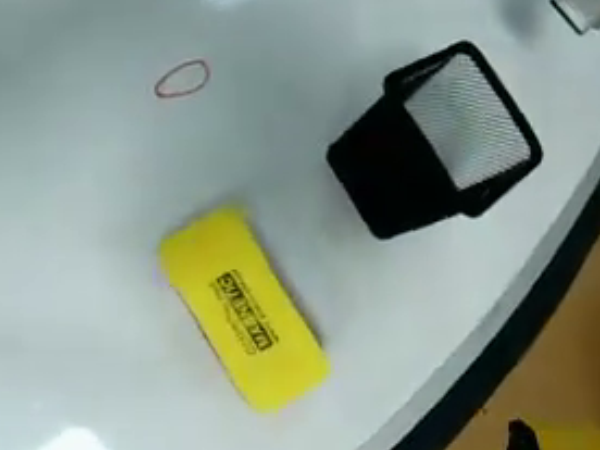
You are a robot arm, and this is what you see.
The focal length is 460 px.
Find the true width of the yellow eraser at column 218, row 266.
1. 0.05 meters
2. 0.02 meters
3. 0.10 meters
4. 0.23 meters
1.
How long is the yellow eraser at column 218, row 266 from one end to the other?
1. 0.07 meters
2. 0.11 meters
2.
